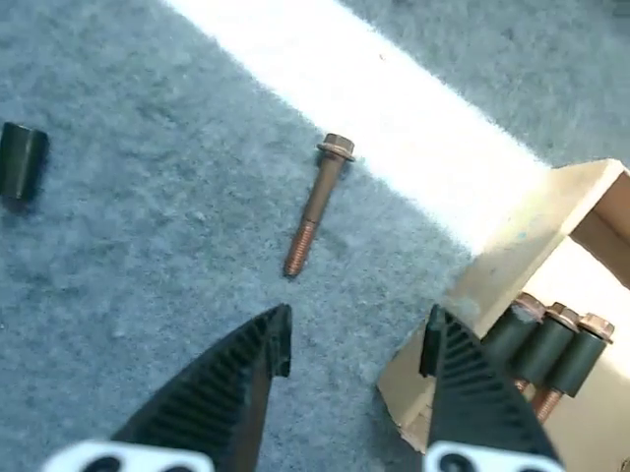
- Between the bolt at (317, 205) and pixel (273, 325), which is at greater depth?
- The bolt at (317, 205).
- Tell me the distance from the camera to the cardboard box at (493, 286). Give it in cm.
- 20.3 cm.
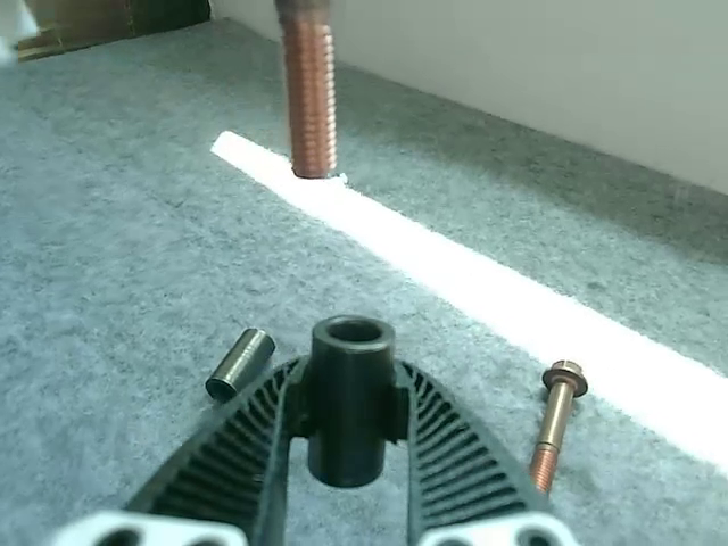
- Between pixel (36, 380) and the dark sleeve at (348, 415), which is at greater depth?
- Pixel (36, 380).
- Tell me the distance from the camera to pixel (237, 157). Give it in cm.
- 40.7 cm.
